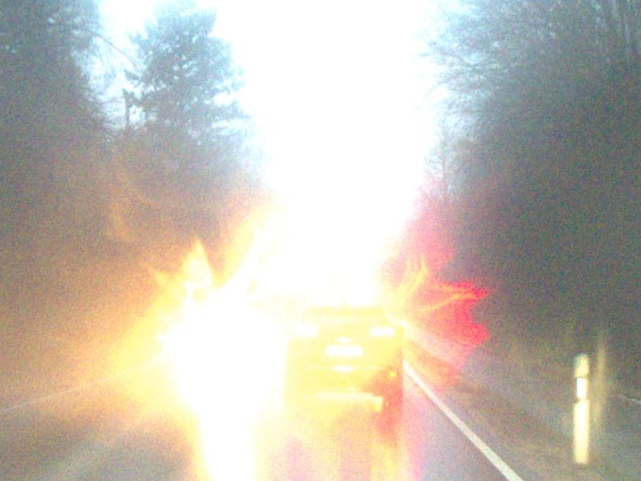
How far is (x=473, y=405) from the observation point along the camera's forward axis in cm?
2080

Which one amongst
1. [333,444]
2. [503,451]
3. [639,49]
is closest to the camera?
[503,451]

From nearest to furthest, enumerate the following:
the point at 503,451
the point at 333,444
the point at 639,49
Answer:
the point at 503,451
the point at 333,444
the point at 639,49

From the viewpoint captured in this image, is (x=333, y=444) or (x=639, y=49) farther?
(x=639, y=49)

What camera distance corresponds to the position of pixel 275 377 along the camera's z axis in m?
20.9

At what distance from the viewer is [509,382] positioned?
592 inches

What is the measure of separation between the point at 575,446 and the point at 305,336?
21.8ft

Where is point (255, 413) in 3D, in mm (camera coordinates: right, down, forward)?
(-919, 2313, 20813)

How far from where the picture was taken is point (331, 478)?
20.7 m

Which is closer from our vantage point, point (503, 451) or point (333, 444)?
point (503, 451)

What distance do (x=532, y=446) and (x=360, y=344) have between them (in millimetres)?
4380

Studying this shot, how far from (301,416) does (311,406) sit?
0.64 feet

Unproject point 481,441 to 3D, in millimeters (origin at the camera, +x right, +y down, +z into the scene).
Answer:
(1854, 2216, 16995)

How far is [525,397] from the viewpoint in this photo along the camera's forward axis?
14.9 m

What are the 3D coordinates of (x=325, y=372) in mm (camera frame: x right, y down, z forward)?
(67, 1765, 20826)

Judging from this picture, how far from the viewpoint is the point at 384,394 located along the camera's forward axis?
68.4 ft

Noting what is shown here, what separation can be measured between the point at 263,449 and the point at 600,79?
70.7 ft

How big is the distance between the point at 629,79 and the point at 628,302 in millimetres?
25271

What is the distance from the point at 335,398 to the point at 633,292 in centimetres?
687

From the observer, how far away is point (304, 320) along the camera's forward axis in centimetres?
2094

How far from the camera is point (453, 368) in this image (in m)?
20.8

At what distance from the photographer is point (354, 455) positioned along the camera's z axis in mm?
20749
